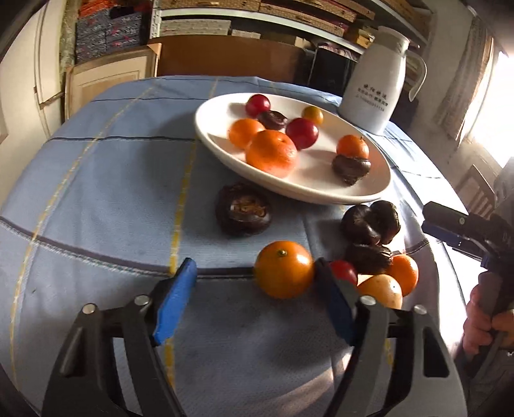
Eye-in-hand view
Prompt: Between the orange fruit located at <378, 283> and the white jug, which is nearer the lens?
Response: The orange fruit

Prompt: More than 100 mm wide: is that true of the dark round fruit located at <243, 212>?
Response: No

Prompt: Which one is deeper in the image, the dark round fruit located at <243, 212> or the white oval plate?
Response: The white oval plate

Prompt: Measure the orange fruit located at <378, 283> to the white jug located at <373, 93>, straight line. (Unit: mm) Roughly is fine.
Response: 440 mm

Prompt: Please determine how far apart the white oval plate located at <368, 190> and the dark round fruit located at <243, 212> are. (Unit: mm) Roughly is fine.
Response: 148 mm

